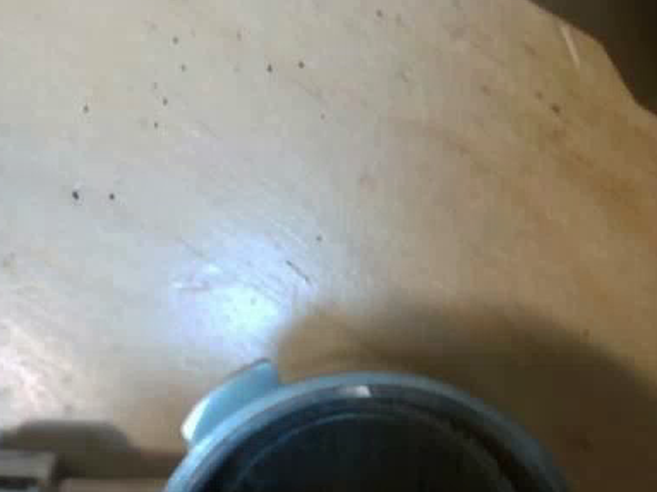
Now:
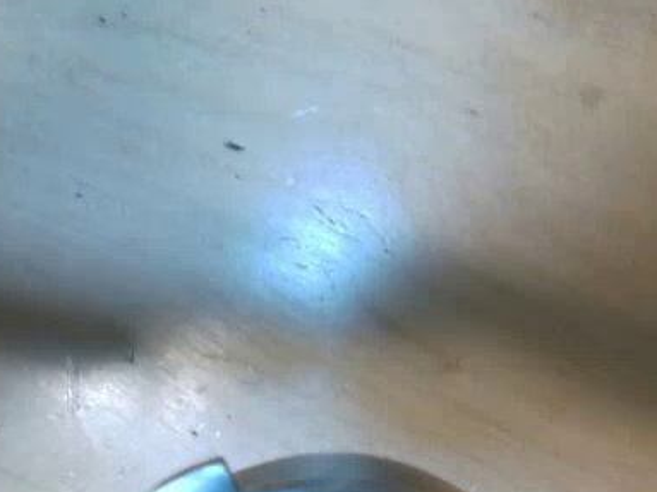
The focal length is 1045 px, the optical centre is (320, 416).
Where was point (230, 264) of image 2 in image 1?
out of view
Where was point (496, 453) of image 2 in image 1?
out of view
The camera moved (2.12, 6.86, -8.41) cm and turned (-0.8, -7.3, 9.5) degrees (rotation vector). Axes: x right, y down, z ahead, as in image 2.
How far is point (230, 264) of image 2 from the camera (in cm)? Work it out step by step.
Same point in image 1: out of view, so can't triangulate
Estimated depth ≈ 26.3 cm
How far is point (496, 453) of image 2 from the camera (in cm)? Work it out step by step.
Same point in image 1: out of view, so can't triangulate
Estimated depth ≈ 26.5 cm
